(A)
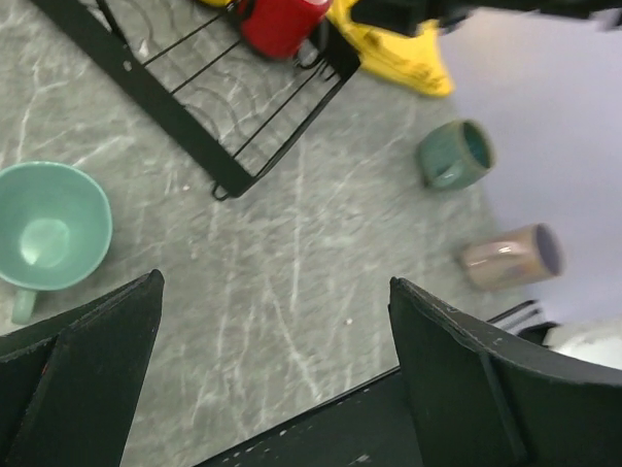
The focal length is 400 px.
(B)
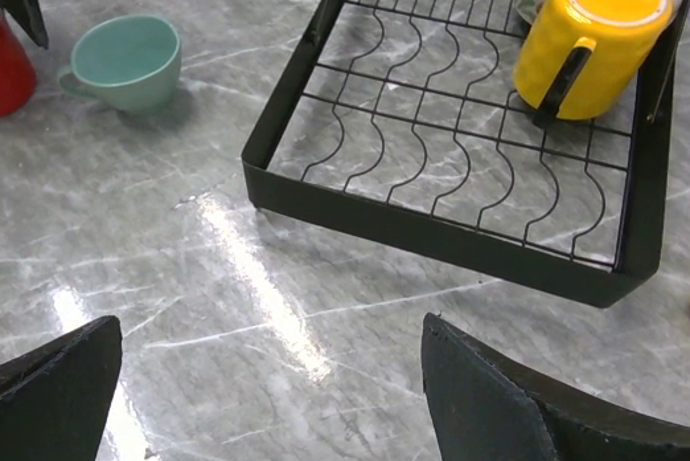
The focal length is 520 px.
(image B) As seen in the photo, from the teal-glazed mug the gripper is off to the right.
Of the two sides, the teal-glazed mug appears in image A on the left.
